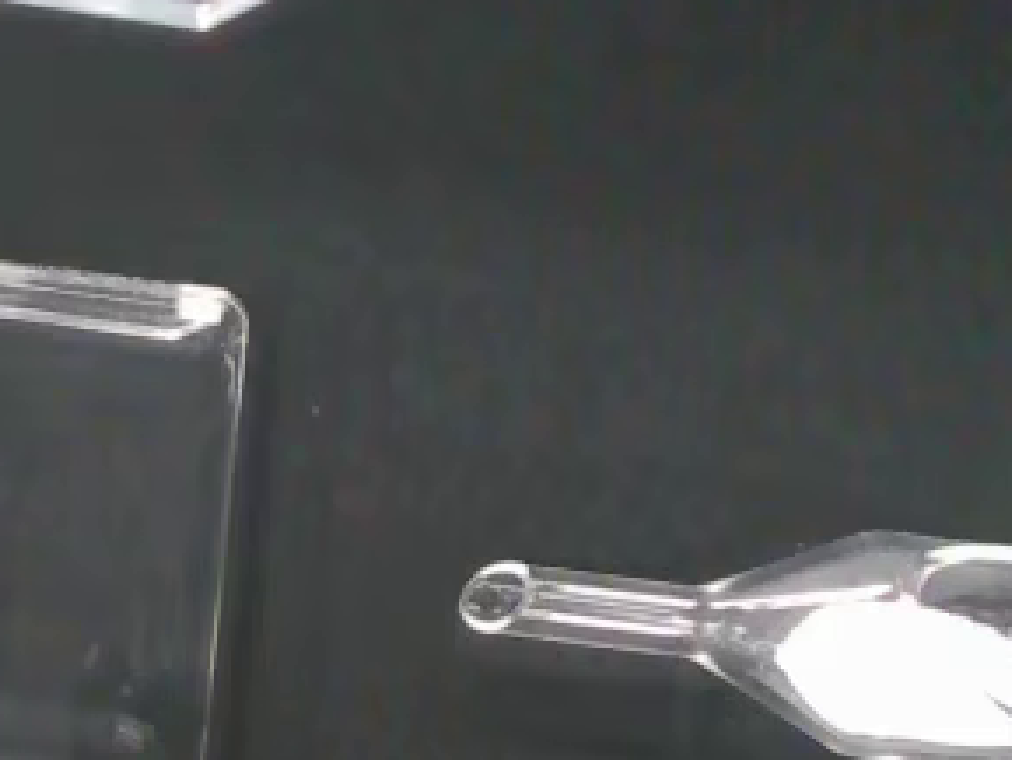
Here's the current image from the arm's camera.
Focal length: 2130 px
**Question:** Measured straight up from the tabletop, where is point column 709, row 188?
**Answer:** Approximately 0 mm

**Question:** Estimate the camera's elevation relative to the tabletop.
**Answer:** Approximately 307 mm

